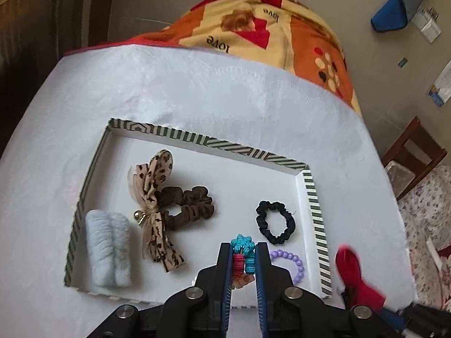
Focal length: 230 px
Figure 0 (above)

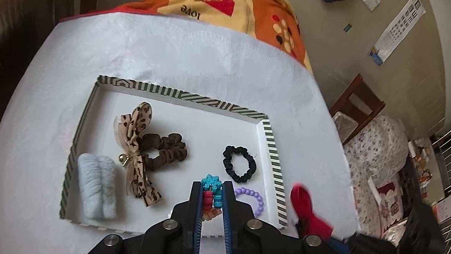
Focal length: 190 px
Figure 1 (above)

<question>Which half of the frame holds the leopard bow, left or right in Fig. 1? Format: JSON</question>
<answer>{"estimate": "left"}</answer>
